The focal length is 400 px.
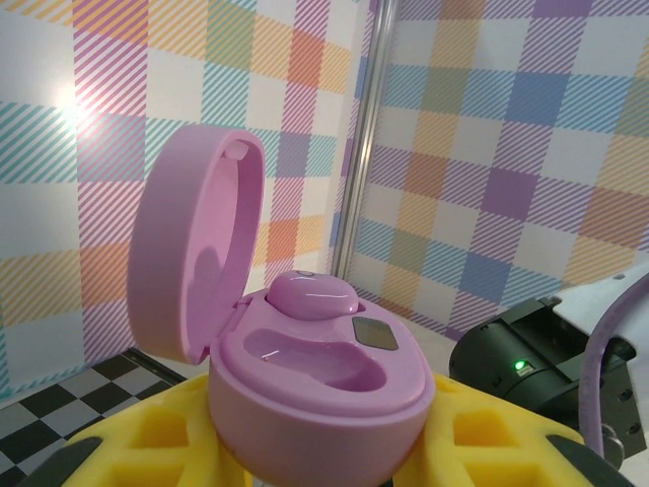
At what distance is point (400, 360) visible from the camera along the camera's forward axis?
2.85 inches

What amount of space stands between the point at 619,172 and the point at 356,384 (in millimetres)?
779

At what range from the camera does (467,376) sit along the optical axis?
0.720ft

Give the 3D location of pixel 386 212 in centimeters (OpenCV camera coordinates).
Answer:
(16.0, -7.6, 93.5)

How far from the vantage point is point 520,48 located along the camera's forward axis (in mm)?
720

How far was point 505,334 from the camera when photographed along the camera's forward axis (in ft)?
0.72

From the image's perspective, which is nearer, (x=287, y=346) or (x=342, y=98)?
(x=287, y=346)

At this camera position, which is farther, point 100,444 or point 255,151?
point 255,151

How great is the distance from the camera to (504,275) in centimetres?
79.0

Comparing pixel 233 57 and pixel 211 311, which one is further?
pixel 233 57

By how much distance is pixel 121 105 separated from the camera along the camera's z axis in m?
0.51

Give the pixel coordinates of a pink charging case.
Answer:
(314, 375)

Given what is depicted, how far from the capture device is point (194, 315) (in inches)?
3.30

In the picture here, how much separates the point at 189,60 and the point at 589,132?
2.167 feet

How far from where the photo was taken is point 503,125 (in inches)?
29.72

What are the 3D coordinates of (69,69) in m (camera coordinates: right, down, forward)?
(-0.288, -0.203, 0.455)

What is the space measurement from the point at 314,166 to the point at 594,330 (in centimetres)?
70.7

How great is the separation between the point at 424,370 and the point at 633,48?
80.4 centimetres
